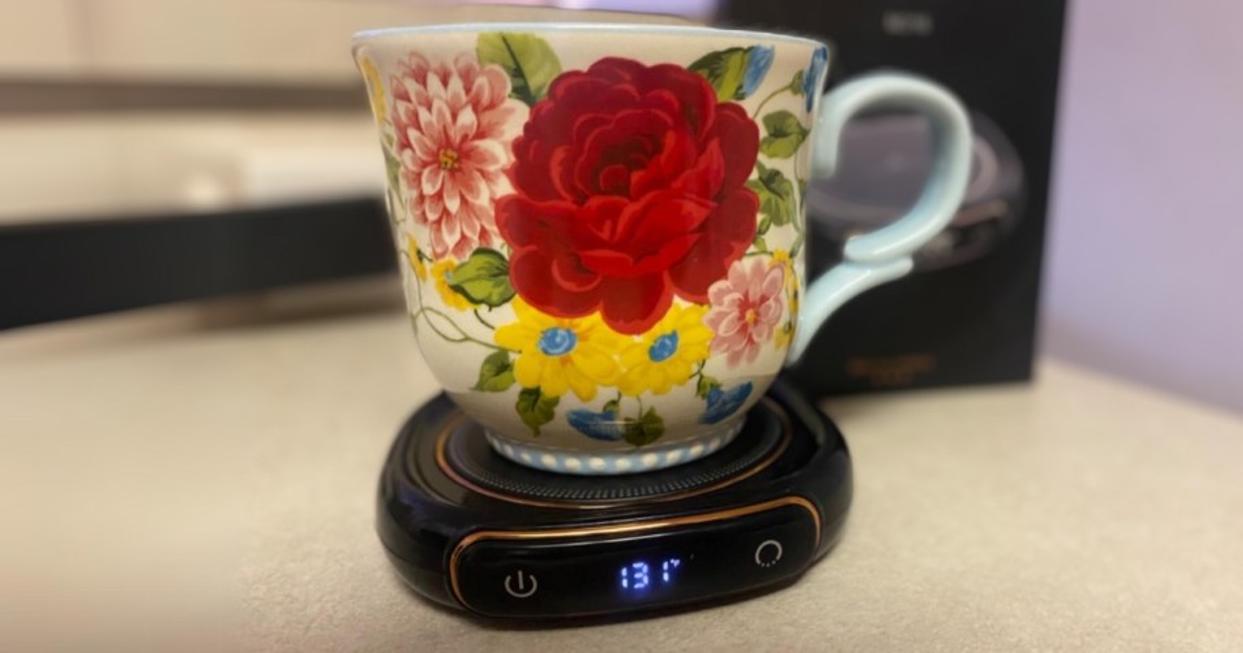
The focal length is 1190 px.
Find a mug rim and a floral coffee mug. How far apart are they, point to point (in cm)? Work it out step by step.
Mug rim: pixel (575, 29), depth ≈ 21.9 cm
Floral coffee mug: pixel (622, 225), depth ≈ 23.1 cm
Offset across the image ≈ 3.6 cm
Depth offset = 23.1 − 21.9 = 1.2 cm
Total distance = √(offset across the image² + depth offset²) = √(3.6² + 1.2²) = 3.8 cm
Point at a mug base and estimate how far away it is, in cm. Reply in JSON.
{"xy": [614, 457], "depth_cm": 25.4}
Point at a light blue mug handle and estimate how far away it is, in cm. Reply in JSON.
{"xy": [920, 217], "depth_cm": 28.2}
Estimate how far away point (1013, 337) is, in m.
0.37
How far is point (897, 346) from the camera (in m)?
0.36
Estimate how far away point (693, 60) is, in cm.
22.6
